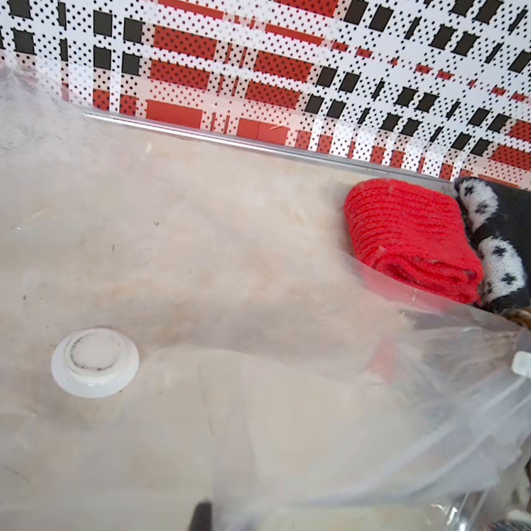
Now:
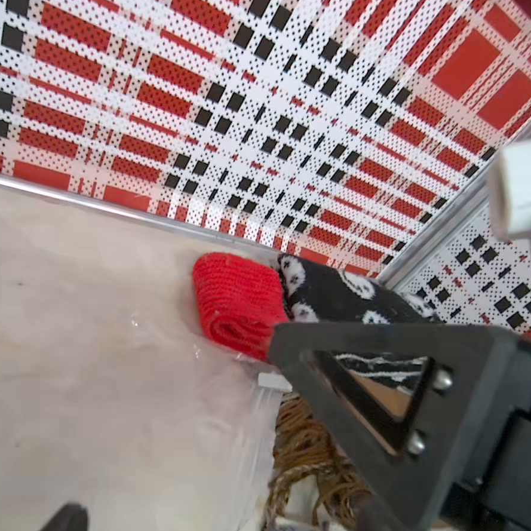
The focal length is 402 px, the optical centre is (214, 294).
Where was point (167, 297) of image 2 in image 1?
[316, 236]
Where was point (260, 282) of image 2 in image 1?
[434, 213]
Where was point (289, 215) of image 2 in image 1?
[465, 133]
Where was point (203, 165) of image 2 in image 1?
[353, 78]
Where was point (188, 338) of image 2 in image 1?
[346, 282]
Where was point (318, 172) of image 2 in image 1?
[512, 67]
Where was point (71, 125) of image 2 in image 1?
[202, 48]
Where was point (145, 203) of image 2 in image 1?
[282, 135]
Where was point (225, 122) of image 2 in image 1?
[384, 13]
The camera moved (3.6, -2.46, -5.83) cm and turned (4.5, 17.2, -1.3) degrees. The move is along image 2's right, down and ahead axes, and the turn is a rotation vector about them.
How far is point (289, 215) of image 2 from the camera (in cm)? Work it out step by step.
In image 1: (465, 133)
Lens distortion: small, but non-square pixels can throw off triangulation
Depth: about 69.0 cm
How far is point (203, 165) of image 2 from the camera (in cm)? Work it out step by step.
In image 1: (353, 78)
Lens distortion: small, but non-square pixels can throw off triangulation
Depth: about 58.4 cm
